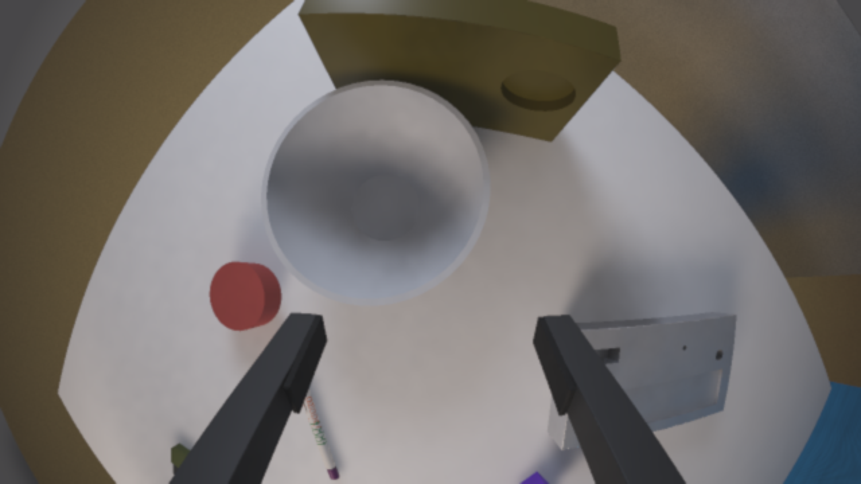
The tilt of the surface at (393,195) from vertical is 90 deg.
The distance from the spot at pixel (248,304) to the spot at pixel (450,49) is 8.6 in.
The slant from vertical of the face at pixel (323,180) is 32 deg.
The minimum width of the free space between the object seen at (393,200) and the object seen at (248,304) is 1.9 in.
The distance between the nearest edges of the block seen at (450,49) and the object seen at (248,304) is 5.8 in.
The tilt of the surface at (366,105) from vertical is 26 deg.
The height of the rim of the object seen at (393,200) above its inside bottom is 2.6 in.
